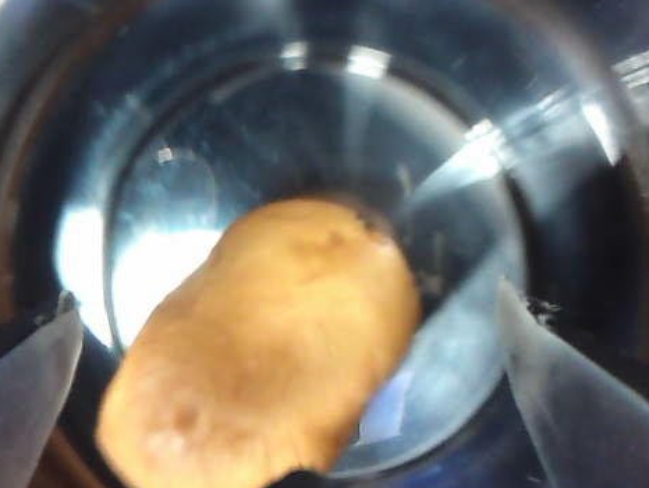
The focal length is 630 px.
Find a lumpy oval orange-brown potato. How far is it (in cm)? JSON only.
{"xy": [245, 381], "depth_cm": 12.8}
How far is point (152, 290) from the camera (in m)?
0.215
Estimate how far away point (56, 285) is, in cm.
19.7
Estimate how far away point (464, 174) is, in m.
0.203
